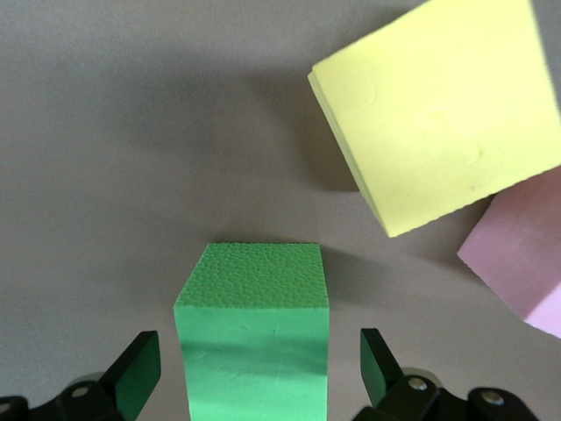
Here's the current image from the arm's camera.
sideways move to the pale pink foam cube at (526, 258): right: 11 cm
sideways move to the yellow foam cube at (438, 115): right: 6 cm
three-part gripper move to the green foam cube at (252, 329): left: 0 cm; up: 2 cm; back: 3 cm
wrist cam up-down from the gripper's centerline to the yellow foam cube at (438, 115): up: 10 cm
